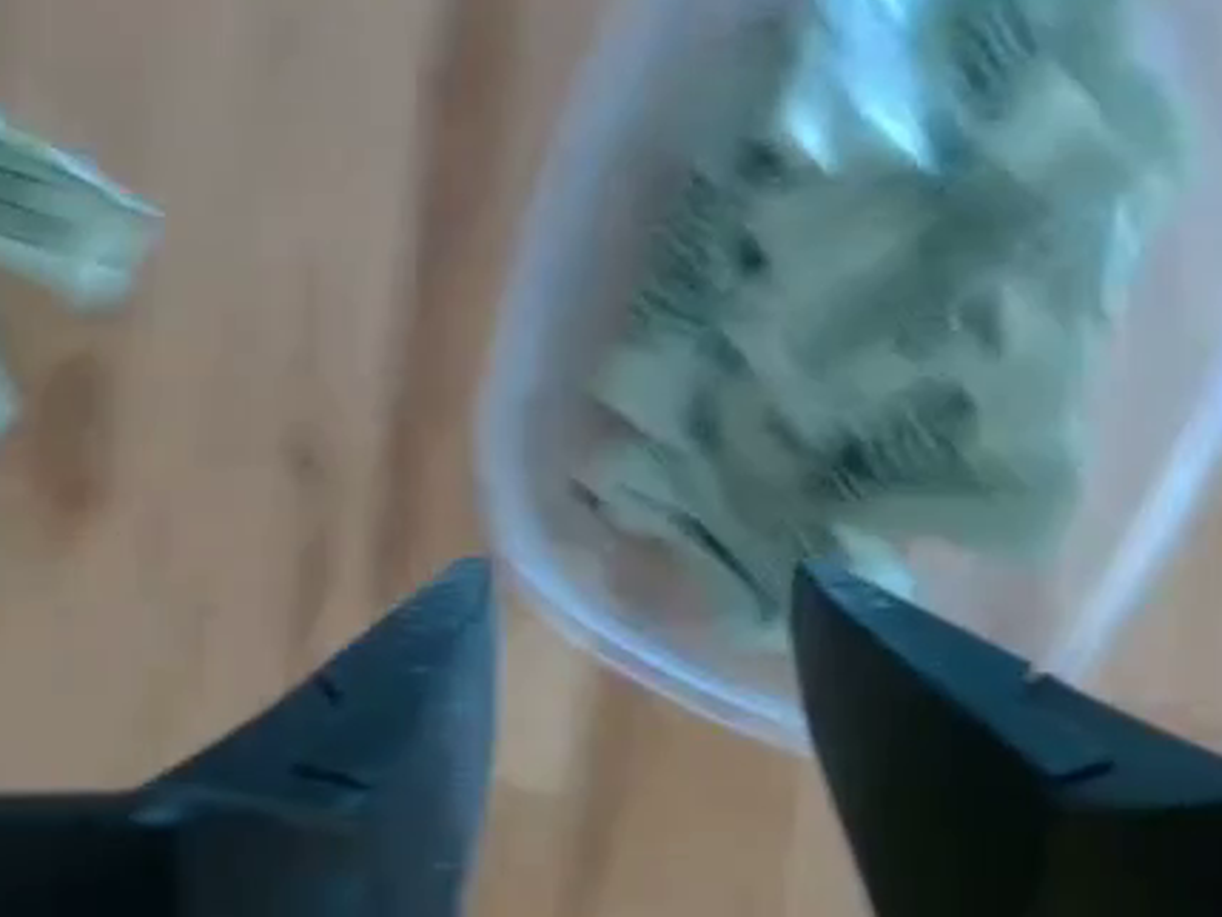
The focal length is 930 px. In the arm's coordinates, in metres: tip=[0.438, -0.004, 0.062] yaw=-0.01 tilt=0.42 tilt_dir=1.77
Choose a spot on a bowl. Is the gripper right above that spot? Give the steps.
Bowl: pixel (582, 605)
Where the gripper would land: (654, 552)
Offset right in the image ≈ -0.013 m
Offset up in the image ≈ -0.010 m
Image right, in the arm's axes = (cos(yaw), sin(yaw)) = (cos(-0.01), sin(-0.01)) = (1.000, -0.010)
Image up, in the arm's axes = (-sin(yaw), cos(yaw)) = (0.010, 1.000)
Move = offset right × image right + offset up × image up = -0.013 × (1.000, -0.010) + (-0.010) × (0.010, 1.000) = (-0.013, -0.010) m
Target = tip + move = (0.438, -0.004) + (-0.013, -0.010) = (0.425, -0.014) m
Distance to move = √((-0.013)² + (-0.010)²) = 0.016 m
Lined up (within 0.02 m)? 0.016 < 0.02, so yes
